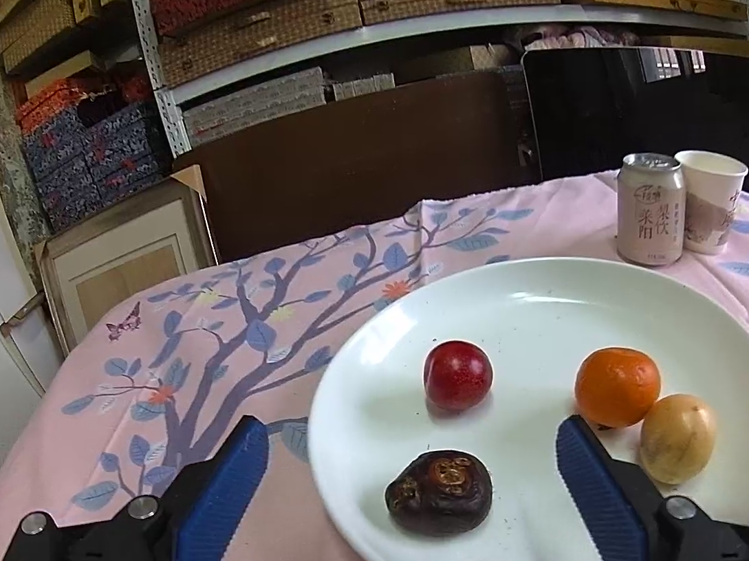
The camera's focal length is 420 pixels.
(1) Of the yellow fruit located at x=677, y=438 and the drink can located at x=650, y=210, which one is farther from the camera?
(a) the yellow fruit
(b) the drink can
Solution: b
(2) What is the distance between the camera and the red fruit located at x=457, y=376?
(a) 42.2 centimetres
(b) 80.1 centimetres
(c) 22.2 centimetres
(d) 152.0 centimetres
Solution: c
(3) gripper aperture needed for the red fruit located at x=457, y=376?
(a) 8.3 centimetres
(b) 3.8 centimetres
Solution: b
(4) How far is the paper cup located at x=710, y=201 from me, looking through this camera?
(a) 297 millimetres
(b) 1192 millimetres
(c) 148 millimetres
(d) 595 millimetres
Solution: a
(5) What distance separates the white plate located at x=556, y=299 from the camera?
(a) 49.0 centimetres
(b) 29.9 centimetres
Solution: b
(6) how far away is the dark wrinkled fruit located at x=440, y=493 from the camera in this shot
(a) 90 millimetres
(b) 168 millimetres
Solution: b
